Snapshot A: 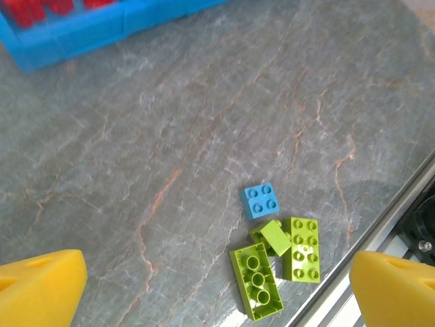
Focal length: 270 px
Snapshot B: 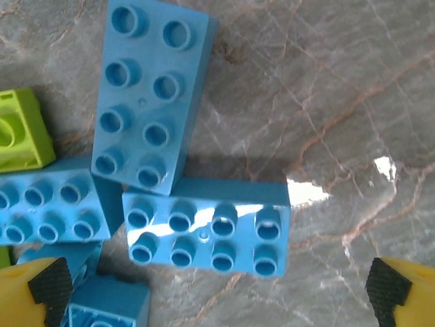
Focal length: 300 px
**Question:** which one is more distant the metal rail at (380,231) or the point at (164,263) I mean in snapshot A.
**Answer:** That's the metal rail at (380,231).

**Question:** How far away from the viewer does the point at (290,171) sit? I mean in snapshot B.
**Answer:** Estimated at 12.3 cm.

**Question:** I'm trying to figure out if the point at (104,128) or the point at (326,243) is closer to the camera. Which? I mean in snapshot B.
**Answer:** That's the point at (104,128).

